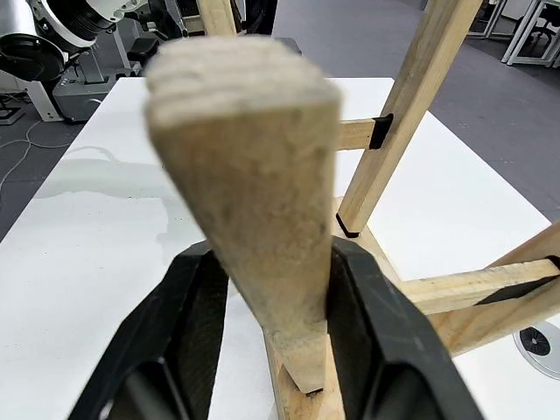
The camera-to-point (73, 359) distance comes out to 8.8 in.
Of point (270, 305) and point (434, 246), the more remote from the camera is point (434, 246).
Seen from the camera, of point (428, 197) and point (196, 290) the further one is point (428, 197).
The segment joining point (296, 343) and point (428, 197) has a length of 14.5 in.
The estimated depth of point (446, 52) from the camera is 6.2 in.
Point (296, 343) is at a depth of 3.8 in.
